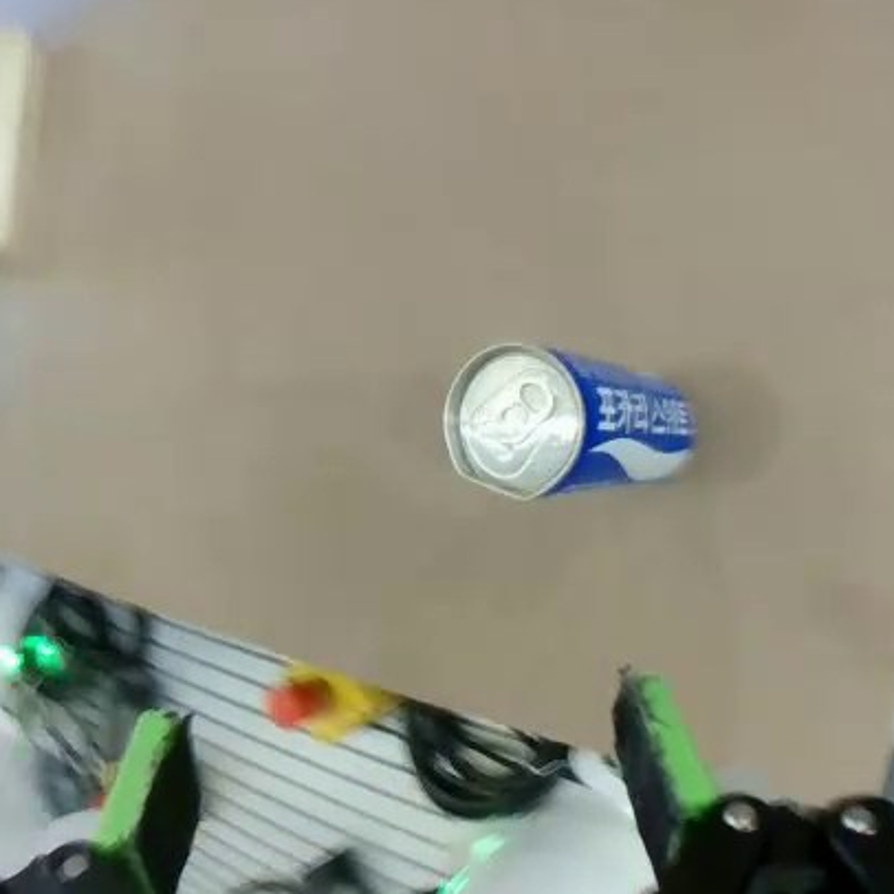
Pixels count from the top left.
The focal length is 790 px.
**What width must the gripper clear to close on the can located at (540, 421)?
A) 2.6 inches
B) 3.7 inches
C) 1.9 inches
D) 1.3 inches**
C

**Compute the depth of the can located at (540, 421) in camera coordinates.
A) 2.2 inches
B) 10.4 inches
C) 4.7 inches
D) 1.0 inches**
B

